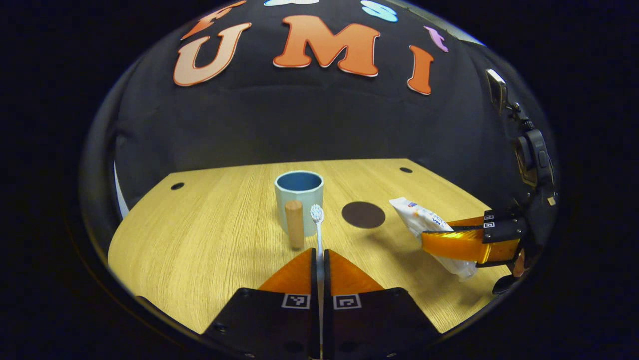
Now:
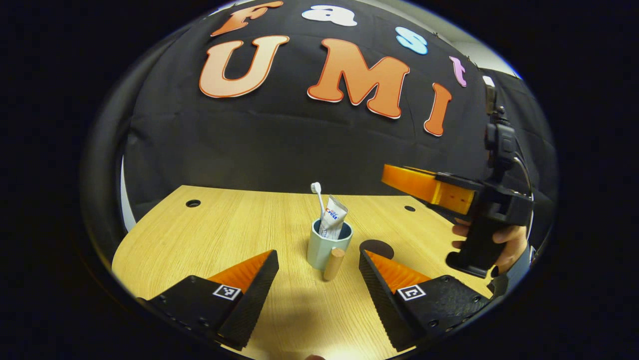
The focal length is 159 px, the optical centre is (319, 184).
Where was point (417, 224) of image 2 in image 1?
[415, 186]
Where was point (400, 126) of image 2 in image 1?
[380, 85]
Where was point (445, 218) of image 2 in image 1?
[448, 180]
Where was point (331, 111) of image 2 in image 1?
[301, 76]
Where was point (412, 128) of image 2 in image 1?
[394, 86]
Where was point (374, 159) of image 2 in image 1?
[357, 120]
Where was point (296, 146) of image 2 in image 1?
[270, 115]
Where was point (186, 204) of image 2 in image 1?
[171, 188]
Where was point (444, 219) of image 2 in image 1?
[447, 182]
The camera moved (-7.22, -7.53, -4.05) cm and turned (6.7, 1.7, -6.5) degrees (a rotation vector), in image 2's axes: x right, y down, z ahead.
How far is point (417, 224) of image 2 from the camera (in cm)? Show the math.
Match in image 1: (415, 186)
Lens distortion: too large to triangulate
Depth ≈ 51.0 cm
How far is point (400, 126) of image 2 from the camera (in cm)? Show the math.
Match in image 1: (380, 85)
Lens distortion: too large to triangulate
Depth ≈ 55.7 cm
